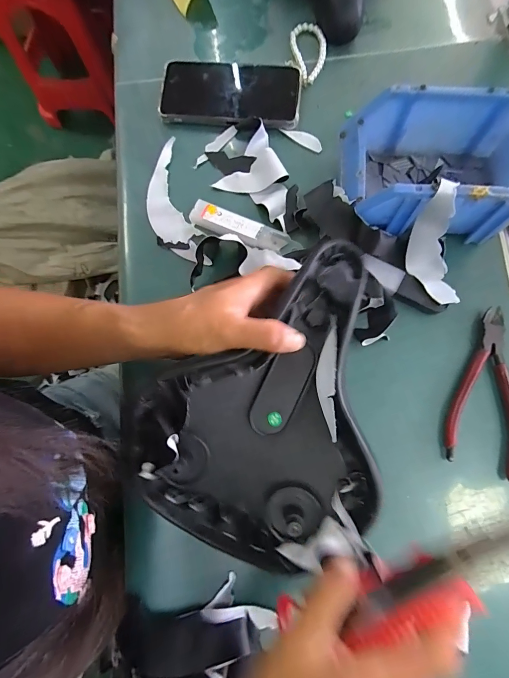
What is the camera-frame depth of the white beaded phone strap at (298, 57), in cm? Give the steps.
Edge pixels: (309, 23), (305, 87)
Physical size parallel to the image plane ≈ 8.1 cm
Apparent size = √((309 − 305)² + (87 − 23)²) = 64 px
Focal length ≈ 340 px
Distance = focal length × physical size / apparent size = 340 × 8.1 / 64 = 43.0 cm
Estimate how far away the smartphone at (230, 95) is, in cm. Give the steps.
Edge pixels: (161, 92), (300, 99)
Physical size parallel to the image plane ≈ 16.5 cm
Apparent size = √((300 − 161)² + (99 − 92)²) = 139 px
Distance = focal length × physical size / apparent size = 340 × 16.5 / 139 = 40.4 cm
